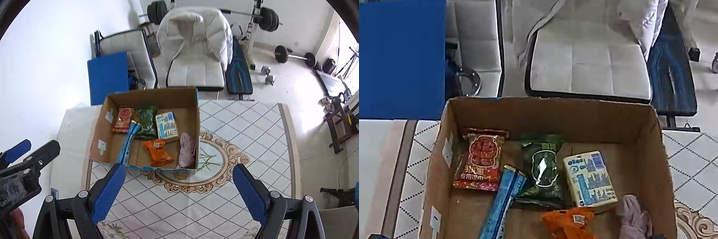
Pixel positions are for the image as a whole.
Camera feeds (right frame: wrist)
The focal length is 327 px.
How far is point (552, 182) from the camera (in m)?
0.495
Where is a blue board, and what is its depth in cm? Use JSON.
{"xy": [396, 60], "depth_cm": 85.1}
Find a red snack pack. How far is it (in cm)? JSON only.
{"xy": [479, 160], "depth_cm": 52.1}
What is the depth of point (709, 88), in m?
1.542
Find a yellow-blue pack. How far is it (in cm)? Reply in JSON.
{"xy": [590, 179], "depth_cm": 47.7}
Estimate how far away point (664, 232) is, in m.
0.406
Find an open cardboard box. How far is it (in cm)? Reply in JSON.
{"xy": [664, 176], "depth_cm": 42.9}
